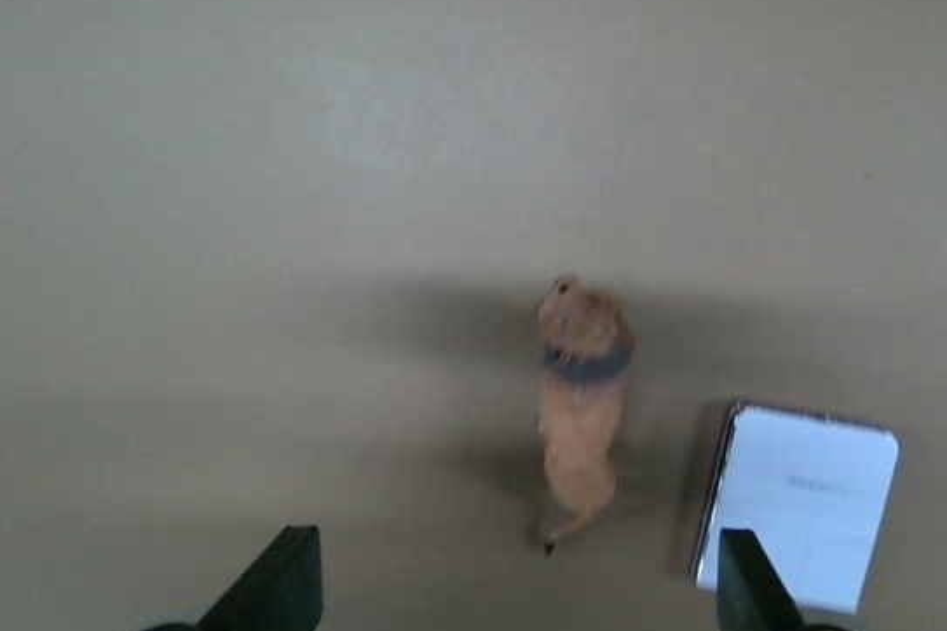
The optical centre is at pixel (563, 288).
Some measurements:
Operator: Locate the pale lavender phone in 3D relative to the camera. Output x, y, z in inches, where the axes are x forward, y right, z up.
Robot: (11.8, 4.2, -3.9)
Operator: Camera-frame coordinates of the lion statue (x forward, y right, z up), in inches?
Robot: (9.3, 0.2, -1.7)
